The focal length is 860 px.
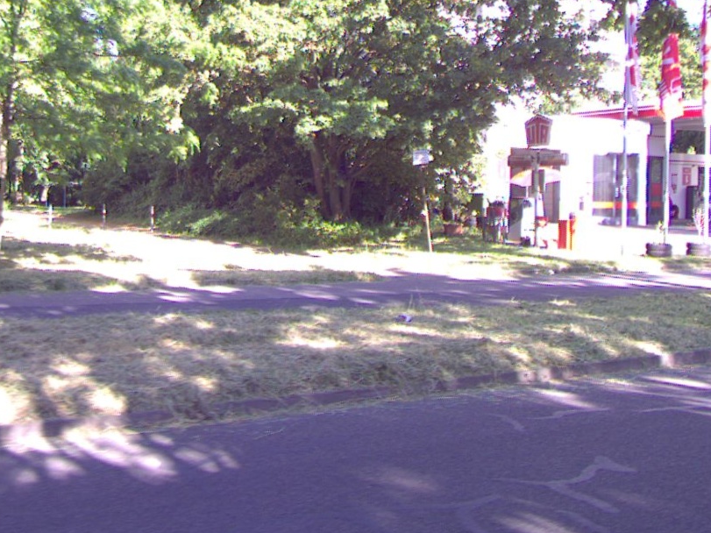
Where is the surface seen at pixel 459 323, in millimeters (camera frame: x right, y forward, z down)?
(1125, 10098, 595)

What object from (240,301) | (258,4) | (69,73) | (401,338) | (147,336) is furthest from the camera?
(258,4)

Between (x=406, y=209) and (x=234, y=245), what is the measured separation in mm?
10307

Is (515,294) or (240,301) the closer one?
(240,301)

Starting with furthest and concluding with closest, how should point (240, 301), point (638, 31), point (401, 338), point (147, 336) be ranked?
1. point (638, 31)
2. point (240, 301)
3. point (401, 338)
4. point (147, 336)

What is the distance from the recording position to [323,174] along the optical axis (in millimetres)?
26728

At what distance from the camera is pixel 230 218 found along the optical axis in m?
27.5

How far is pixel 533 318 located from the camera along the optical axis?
10.9m

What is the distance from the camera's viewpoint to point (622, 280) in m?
16.3

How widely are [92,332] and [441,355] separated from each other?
3338mm

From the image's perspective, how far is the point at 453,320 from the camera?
10457mm

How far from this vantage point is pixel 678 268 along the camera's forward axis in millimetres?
19532

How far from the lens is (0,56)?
12.5 meters

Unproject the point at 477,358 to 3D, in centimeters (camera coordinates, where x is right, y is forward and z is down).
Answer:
(110, 853, 82)

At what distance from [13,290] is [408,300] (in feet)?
18.3

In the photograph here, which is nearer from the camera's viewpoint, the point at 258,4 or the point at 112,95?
the point at 112,95

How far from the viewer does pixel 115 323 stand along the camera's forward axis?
348 inches

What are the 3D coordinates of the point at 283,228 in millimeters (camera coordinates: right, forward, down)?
(-2096, 24823, -1042)

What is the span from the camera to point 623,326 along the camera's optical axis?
34.5 ft

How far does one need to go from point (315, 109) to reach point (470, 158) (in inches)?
443

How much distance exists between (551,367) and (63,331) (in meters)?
4.73

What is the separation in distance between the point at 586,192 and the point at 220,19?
72.2ft

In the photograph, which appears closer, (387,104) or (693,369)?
(693,369)
